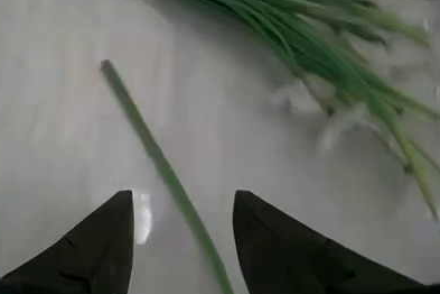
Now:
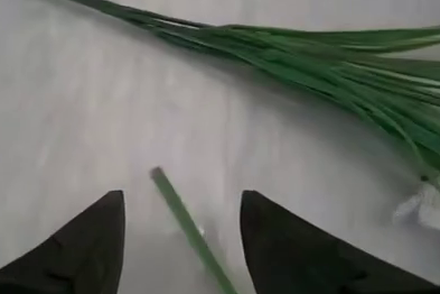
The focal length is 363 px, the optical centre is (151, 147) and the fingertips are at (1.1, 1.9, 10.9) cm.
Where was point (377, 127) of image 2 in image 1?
[264, 35]
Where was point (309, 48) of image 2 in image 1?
out of view
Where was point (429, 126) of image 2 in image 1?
[303, 34]
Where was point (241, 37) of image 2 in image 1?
out of view
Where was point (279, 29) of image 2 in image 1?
out of view
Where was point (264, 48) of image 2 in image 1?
out of view
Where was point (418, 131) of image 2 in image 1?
[294, 38]
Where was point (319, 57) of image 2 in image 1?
out of view
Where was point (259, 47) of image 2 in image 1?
out of view
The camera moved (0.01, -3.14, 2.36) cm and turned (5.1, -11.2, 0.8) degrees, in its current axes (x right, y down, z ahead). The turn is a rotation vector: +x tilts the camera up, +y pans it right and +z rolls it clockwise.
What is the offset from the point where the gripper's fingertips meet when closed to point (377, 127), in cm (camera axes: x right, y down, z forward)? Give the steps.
In image 1: (264, 35)
Lens distortion: small
Without the rotation = (264, 35) rotated by (-5.1, 11.2, -0.8) degrees = (343, 60)
Shift in y = 60 - 127 = -67 px
Pixels from centre = 60 - 147 = -87 px
Depth = (focal length × move down - pixels from centre × move ahead) / shift = (363 × (-3.14) - (-87) × 2.36) / (-67) = (-1139.82 - (-205.32)) / (-67) = -934.5 / (-67) = 13.9 cm
Right of the camera = (x - centre x) × depth / focal length = (377 - 151) × 13.9 / 363 = 8.7 cm
Down from the camera = (y - centre y) × depth / focal length = (127 - 147) × 13.9 / 363 = -0.8 cm
From the fingertips = (right, down, depth) - fingertips = (8.7, -0.8, 13.9) - (1.1, 1.9, 10.9) = (7.6, -2.7, 3.0) cm
Would closing now pinch that exact spot? no
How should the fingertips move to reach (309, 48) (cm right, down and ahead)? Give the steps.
In image 1: out of view, so can't triangulate
Estimated depth ≈ 15.3 cm
Right of the camera = (x - centre x) × depth / focal length = (309 - 151) × 15.3 / 363 = 6.7 cm
Down from the camera = (y - centre y) × depth / focal length = (48 - 147) × 15.3 / 363 = -4.2 cm
From the fingertips = (right, down, depth) - fingertips = (6.7, -4.2, 15.3) - (1.1, 1.9, 10.9) = (5.6, -6.1, 4.4) cm
Would closing now pinch that exact spot? no
